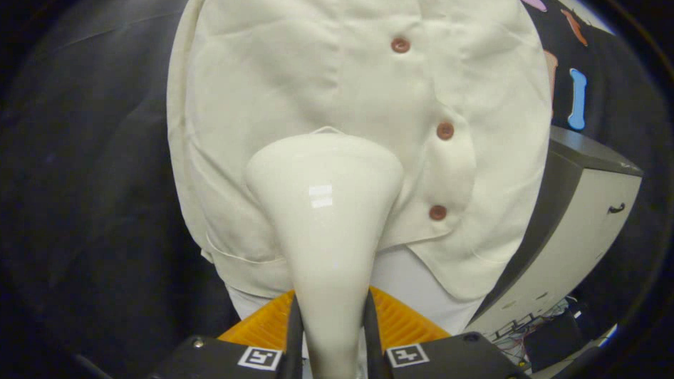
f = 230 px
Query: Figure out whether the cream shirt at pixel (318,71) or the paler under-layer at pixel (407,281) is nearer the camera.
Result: The cream shirt
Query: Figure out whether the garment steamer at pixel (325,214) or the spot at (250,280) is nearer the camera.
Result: The garment steamer at pixel (325,214)
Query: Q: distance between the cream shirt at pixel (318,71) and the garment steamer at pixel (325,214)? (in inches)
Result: About 4.8 in
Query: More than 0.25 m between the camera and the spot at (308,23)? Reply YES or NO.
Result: NO
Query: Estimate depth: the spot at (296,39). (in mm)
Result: About 143 mm
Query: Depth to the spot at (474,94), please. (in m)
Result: About 0.155 m
